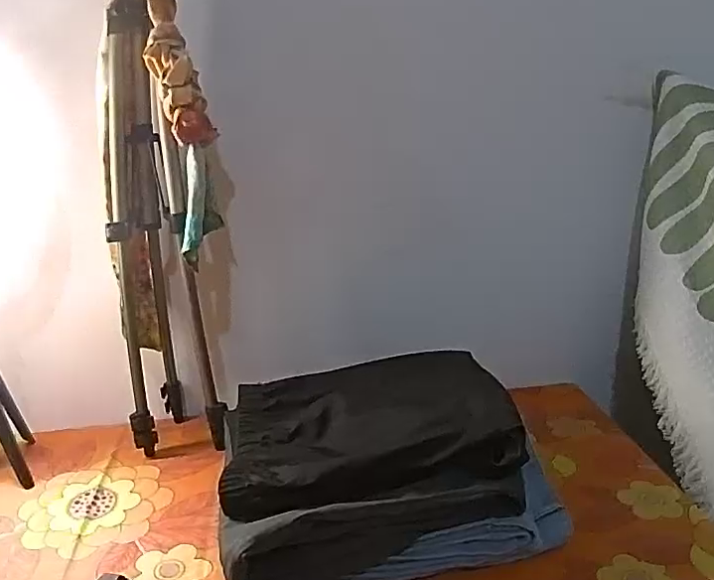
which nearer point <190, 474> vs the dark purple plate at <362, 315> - Not in view
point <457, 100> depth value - 680 mm
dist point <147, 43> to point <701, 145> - 593 mm
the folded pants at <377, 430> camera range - 490 mm
